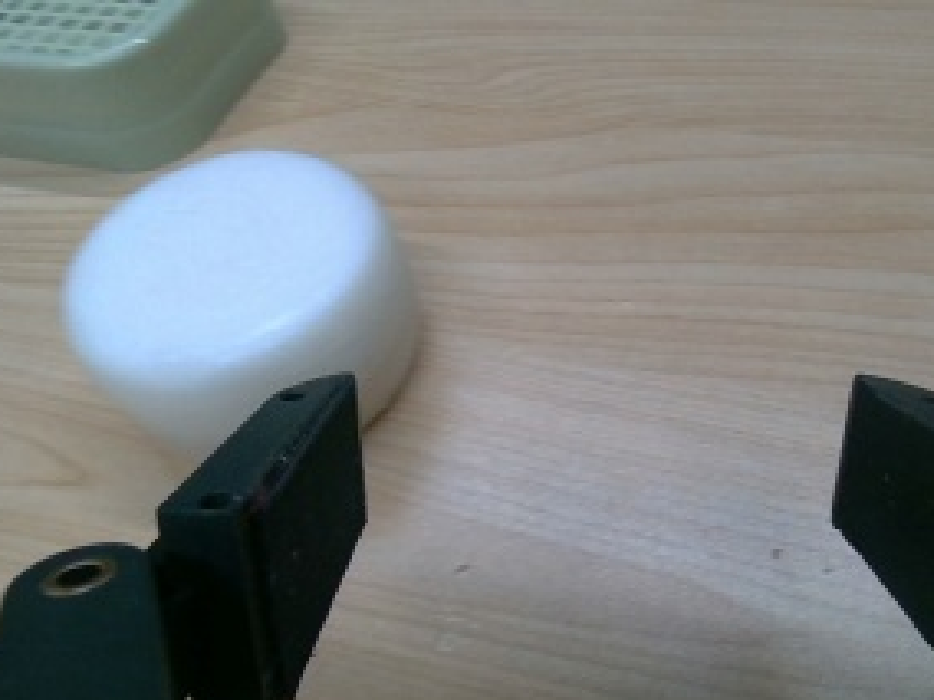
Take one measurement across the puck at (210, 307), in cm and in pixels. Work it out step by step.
True size ≈ 6.2 cm
Edges: (70, 338), (404, 266)
Size in pixels = sqrt((404 - 70)^2 + (338 - 266)^2) = 342 px
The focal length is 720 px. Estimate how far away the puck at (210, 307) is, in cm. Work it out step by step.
Depth = focal length * true size / size in pixels = 720 * 6.2 / 342 = 13.1 cm
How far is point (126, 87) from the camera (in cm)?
19.4
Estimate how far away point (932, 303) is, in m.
0.161
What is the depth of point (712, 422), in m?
0.148
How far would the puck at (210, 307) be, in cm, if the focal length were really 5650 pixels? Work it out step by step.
Depth = focal length * true size / size in pixels = 5650 * 6.2 / 342 = 102.4 cm
